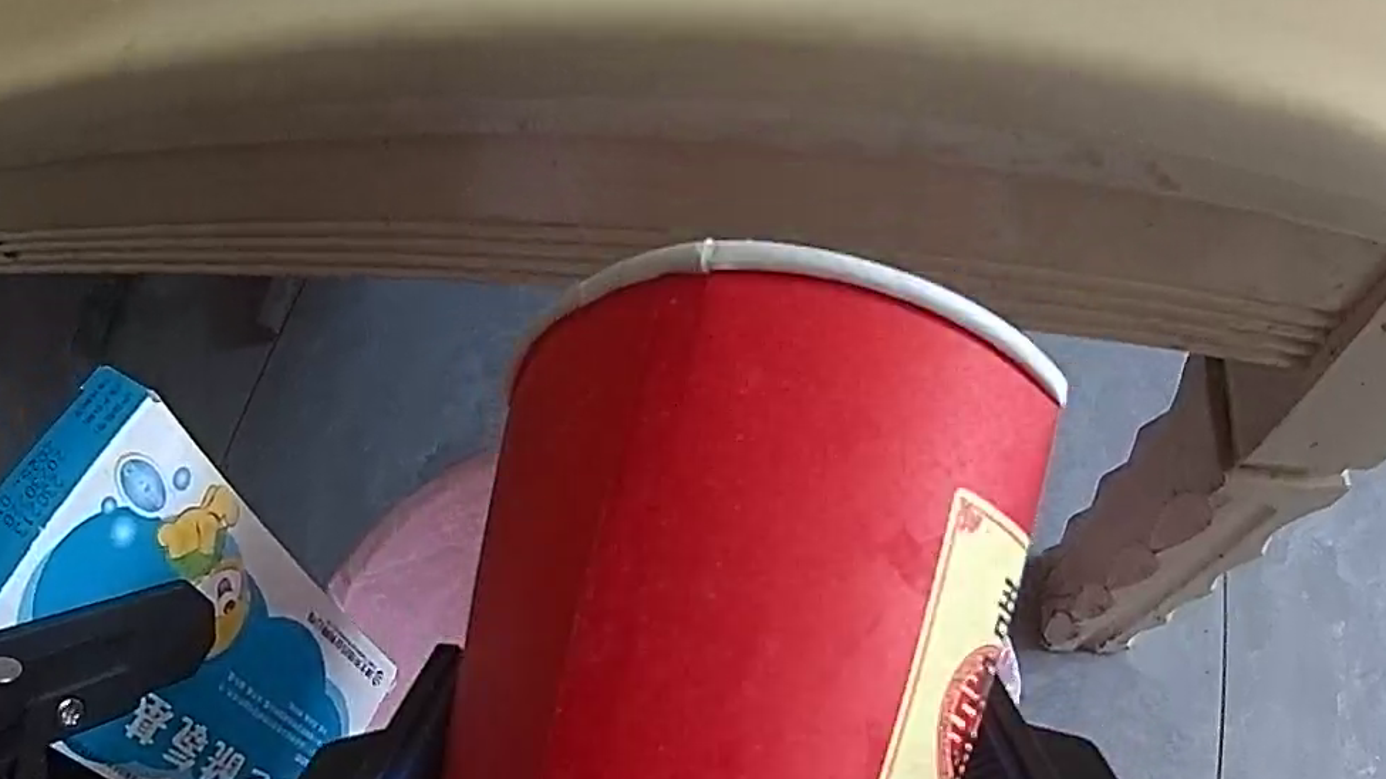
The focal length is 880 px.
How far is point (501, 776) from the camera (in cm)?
8.4
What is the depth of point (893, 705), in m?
0.08
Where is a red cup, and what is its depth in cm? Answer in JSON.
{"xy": [717, 671], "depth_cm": 8.2}
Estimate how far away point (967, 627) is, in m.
0.09
